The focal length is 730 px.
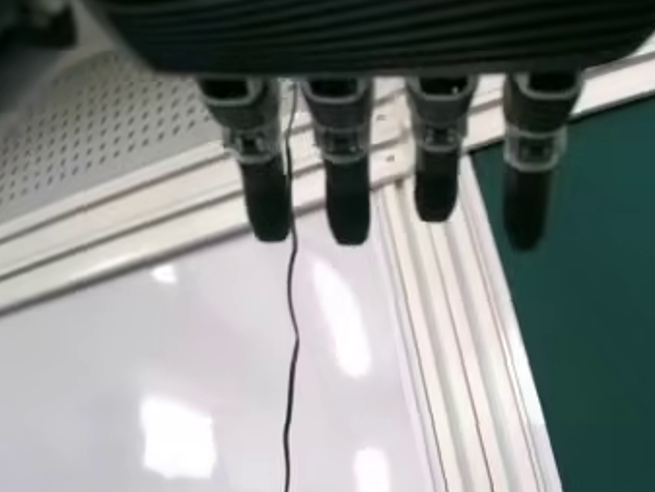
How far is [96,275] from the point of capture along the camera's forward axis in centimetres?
84.0

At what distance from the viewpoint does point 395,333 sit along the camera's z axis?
689 millimetres

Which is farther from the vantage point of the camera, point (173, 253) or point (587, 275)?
point (173, 253)

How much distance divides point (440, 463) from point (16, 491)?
0.491m

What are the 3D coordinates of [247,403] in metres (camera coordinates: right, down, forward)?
(-0.081, 0.157, 0.717)

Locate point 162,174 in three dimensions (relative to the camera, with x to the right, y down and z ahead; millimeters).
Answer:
(-197, -86, 860)

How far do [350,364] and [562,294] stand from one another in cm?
21.1

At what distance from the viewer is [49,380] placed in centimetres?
81.8

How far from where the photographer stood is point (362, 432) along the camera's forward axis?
0.664m

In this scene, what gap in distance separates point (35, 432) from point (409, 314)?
17.91 inches

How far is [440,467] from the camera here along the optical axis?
624 millimetres

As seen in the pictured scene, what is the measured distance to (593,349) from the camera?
609 mm

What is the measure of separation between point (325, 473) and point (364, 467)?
0.039 meters

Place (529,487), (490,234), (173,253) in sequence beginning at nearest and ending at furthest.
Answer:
(529,487)
(490,234)
(173,253)

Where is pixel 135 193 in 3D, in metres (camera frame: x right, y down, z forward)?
(-0.231, -0.064, 0.863)

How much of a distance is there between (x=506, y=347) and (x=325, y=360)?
17.6 centimetres

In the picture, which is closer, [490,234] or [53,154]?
[490,234]

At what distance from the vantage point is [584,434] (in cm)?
58.6

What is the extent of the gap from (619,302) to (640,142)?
6.33 inches

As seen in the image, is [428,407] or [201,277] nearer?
[428,407]

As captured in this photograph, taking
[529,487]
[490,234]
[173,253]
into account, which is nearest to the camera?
[529,487]

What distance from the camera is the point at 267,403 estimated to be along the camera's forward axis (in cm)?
71.0

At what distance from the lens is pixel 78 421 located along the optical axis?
30.75 inches
